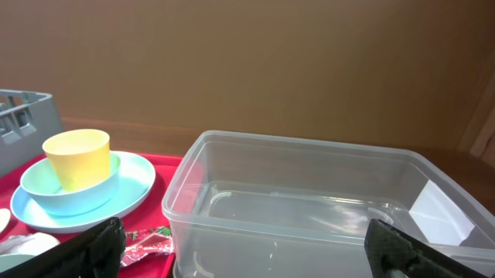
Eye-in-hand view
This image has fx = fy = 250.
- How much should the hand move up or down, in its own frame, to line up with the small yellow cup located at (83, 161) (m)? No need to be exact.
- Go 0.09 m down.
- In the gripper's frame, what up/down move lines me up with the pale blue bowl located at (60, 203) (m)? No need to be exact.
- It's 0.13 m down.
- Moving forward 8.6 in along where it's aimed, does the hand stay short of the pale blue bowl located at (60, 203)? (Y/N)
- N
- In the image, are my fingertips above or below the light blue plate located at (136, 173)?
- The fingertips appear below the light blue plate located at (136, 173) in the image.
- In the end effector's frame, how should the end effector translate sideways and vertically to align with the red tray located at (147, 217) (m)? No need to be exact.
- Move 0.13 m left and 0.17 m down.
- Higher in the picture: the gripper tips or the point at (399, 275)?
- The gripper tips are higher in the picture.
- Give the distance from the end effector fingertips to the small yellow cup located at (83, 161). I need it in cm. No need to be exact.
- I estimate 30 cm.
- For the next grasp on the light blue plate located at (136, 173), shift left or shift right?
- Should be left.
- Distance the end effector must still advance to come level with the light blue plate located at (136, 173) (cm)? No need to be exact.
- I'd say 28 cm.
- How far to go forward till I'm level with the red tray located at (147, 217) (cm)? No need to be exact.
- Roughly 19 cm.
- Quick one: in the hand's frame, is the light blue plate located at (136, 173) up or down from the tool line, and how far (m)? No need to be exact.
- Move the gripper 0.16 m down.
